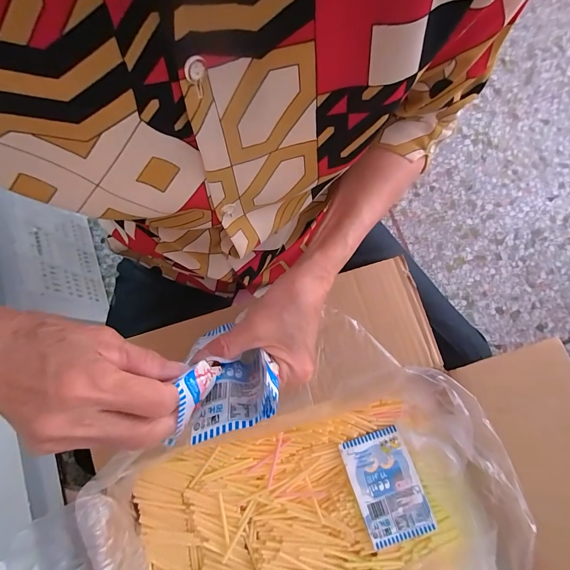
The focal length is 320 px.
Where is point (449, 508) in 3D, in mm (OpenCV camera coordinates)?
(170, 231, 329)

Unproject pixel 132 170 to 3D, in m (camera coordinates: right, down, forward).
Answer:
(-0.102, -0.076, 0.213)

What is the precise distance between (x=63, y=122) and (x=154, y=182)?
5.8 cm

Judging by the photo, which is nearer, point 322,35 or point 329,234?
point 322,35

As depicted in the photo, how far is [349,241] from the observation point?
0.889 feet

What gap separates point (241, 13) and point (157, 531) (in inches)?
19.41

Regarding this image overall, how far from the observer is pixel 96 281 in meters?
1.06

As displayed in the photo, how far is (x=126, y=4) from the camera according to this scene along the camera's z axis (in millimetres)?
154

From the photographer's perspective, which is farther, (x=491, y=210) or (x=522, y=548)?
(x=491, y=210)

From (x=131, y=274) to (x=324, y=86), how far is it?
43.0 cm

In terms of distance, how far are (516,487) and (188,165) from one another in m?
0.39

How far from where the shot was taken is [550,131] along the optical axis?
44.28 inches

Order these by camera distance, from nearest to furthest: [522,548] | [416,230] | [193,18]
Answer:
[193,18], [522,548], [416,230]

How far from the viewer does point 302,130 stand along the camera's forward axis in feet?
0.70

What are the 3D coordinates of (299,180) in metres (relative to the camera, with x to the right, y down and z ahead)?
(0.011, -0.079, 0.242)

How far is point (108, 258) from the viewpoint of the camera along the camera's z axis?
3.630 ft

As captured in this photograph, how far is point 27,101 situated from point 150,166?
0.07 metres

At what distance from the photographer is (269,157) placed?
0.735 ft

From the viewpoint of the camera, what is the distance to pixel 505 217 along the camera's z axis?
108.1 centimetres

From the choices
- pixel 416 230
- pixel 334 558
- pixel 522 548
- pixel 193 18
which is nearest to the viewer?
pixel 193 18

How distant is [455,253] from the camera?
1.07m

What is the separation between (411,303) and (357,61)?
0.25 m
